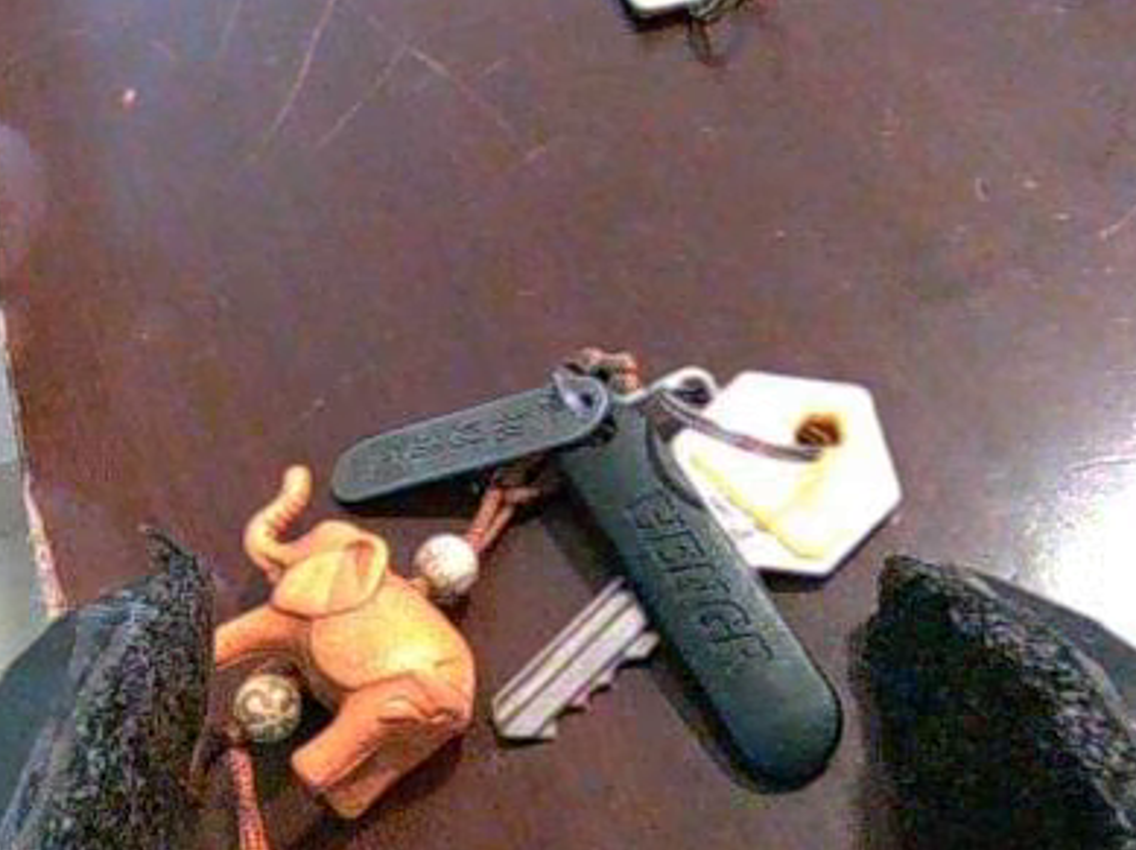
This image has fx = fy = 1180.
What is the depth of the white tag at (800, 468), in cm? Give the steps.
Actual size ≈ 2.2 cm
Edge pixels: (722, 390), (866, 535)
Size in pixels = √((866 - 722)² + (535 - 390)²) = 204 px
Depth = focal length × actual size / size in pixels = 1180 × 2.2 / 204 = 12.7 cm
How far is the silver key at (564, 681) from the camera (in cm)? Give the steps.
Actual size ≈ 1.8 cm
Edge pixels: (509, 737), (639, 607)
Size in pixels = √((639 - 509)² + (737 - 607)²) = 184 px
Depth = focal length × actual size / size in pixels = 1180 × 1.8 / 184 = 11.5 cm
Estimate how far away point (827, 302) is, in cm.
13.0
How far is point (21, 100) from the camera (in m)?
0.193
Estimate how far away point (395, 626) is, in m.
0.113
